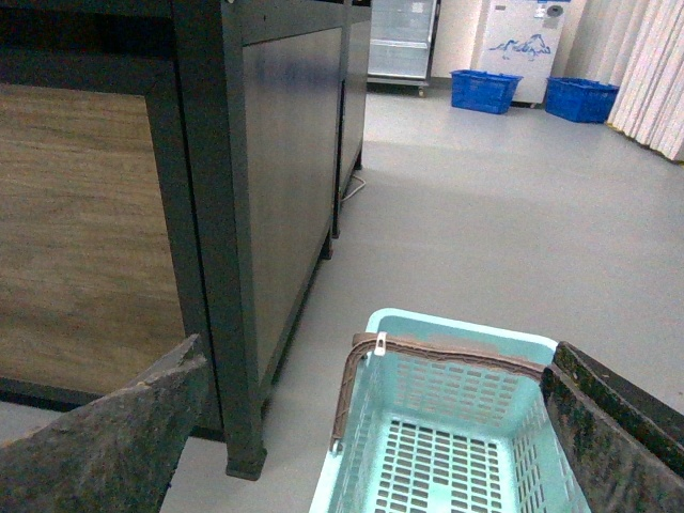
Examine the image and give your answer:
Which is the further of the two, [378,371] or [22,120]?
[378,371]

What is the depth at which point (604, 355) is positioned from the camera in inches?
35.63

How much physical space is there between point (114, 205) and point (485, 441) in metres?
0.637

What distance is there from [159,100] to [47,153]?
143mm

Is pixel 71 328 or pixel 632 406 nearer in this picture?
pixel 632 406

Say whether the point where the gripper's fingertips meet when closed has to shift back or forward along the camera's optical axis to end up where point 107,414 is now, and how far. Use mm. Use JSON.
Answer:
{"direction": "back", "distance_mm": 32}

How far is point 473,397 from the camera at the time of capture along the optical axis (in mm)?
673

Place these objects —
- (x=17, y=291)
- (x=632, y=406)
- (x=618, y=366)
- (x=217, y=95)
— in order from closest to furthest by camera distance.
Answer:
1. (x=632, y=406)
2. (x=217, y=95)
3. (x=17, y=291)
4. (x=618, y=366)

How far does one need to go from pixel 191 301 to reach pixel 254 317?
76mm

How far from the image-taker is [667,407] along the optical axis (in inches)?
3.03

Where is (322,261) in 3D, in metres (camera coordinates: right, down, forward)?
(-0.054, -0.003, 1.197)

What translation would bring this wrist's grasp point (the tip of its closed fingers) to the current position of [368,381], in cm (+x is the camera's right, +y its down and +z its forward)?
(2.6, 13.6, 46.4)

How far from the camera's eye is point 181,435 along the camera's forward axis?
8.7 centimetres

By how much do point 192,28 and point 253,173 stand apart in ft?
0.561

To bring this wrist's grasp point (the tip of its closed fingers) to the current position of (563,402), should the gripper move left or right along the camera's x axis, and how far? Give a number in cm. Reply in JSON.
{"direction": "right", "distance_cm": 4.1}

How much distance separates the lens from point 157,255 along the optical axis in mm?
448

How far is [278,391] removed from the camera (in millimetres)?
775

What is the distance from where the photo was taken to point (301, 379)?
0.801 m

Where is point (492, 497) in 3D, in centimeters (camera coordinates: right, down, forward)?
(21.9, 34.1, 61.4)

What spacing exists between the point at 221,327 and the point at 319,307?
1.784 feet

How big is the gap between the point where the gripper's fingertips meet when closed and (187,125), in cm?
32.1

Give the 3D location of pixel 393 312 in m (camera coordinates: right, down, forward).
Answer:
(0.084, 0.080, 0.685)

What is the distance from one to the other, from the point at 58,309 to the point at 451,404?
582 mm

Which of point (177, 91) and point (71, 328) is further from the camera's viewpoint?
point (71, 328)

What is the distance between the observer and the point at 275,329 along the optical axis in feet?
2.196

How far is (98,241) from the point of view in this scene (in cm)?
45.2

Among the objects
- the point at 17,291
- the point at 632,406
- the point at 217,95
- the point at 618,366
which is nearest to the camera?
the point at 632,406
